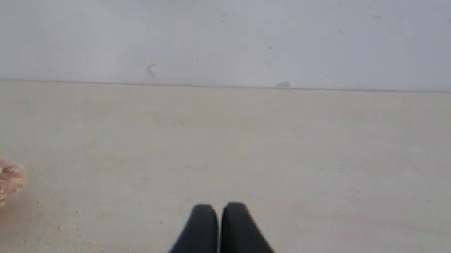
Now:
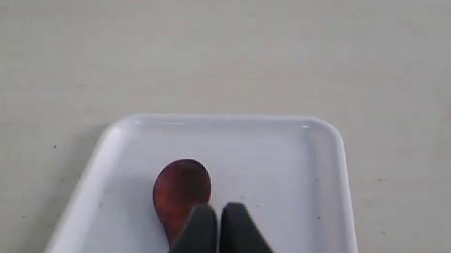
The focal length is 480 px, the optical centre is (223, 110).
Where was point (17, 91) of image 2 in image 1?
[171, 216]
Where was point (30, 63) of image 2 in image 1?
[182, 182]
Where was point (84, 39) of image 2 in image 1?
[231, 157]
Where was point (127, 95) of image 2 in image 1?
[276, 235]
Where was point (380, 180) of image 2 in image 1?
out of view
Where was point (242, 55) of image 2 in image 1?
[395, 195]
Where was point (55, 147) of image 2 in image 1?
out of view
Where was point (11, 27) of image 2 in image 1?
[164, 137]
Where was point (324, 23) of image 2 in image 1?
out of view
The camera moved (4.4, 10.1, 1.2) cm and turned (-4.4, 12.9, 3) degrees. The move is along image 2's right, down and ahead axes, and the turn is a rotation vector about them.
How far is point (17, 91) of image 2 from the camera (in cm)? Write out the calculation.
Same point in image 1: (171, 216)
Lens distortion: small
With the camera's turn undone = (171, 216) rotated by (4.4, -12.9, -3) degrees = (64, 188)
Parallax in y = 188 − 91 = 97 px
Pixels from centre = 188 − 110 = 78 px
Depth = (focal length × move down − pixels from centre × move ahead) / parallax = (480 × 10.1 − 78 × 1.2) / 97 = (4848 − 93.6) / 97 = 4754.4 / 97 = 49.0 cm
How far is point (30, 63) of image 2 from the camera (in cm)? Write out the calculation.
Same point in image 1: (182, 182)
Lens distortion: small
With the camera's turn undone = (182, 182) rotated by (4.4, -12.9, -3) degrees = (73, 152)
Parallax in y = 152 − 63 = 89 px
Pixels from centre = 152 − 110 = 42 px
Depth = (focal length × move down − pixels from centre × move ahead) / parallax = (480 × 10.1 − 42 × 1.2) / 89 = (4848 − 50.4) / 89 = 4797.6 / 89 = 53.9 cm
